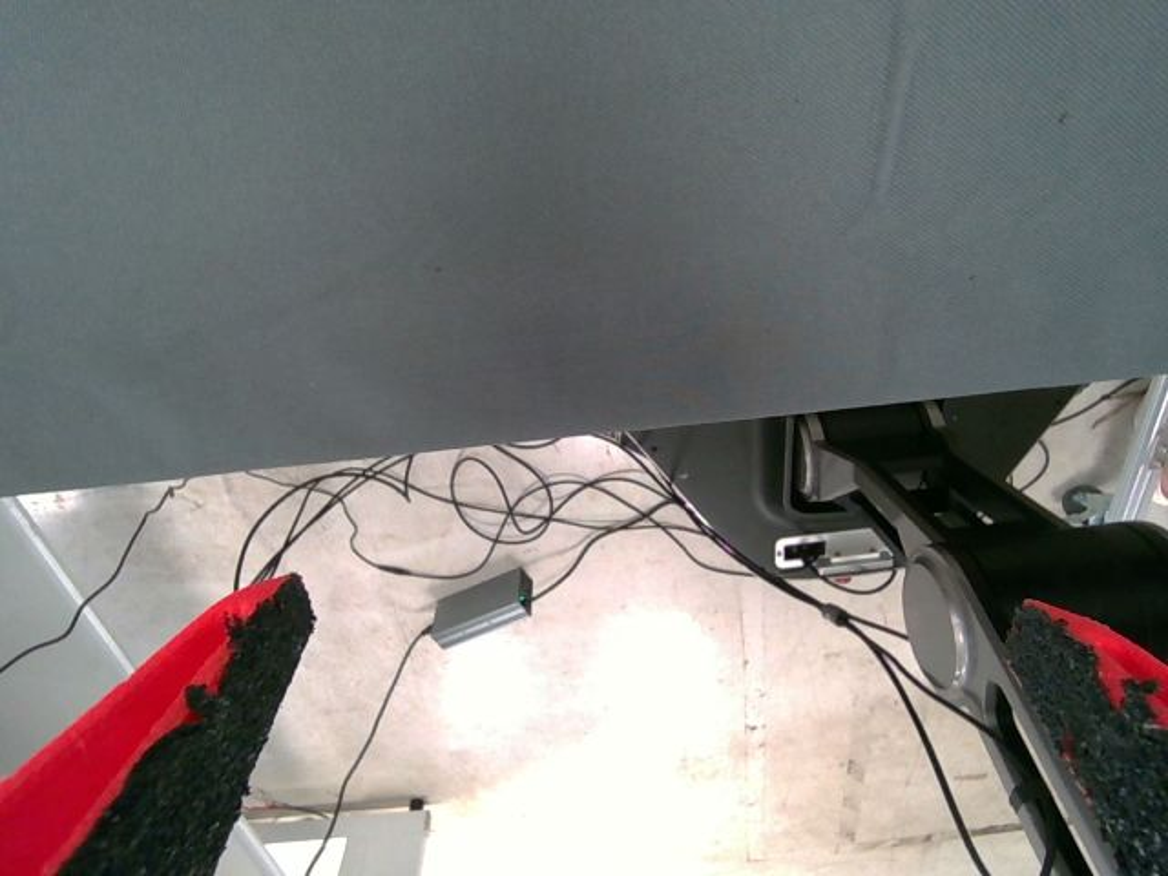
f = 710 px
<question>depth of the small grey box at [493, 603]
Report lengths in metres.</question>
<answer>Around 1.491m.</answer>
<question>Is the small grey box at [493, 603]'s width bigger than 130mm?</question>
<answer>Nope.</answer>
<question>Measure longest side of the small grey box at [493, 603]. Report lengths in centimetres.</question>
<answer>Around 23.1cm.</answer>
